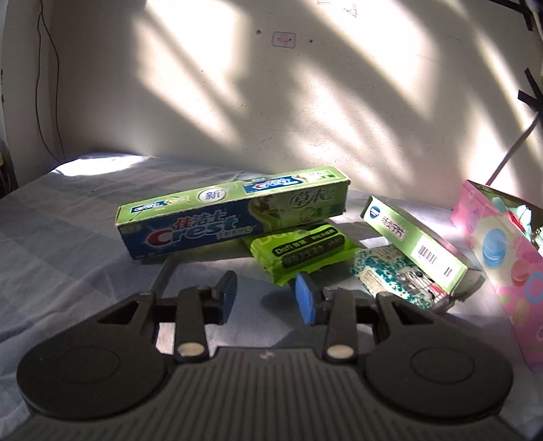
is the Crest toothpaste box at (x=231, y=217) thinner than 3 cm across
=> no
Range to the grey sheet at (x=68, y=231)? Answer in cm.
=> approximately 22.1 cm
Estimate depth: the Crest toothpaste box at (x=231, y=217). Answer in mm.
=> approximately 201 mm
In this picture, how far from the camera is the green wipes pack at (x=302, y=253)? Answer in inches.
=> approximately 7.8 in
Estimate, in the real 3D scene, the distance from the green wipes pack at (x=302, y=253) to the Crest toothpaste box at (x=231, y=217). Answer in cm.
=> approximately 6.3 cm
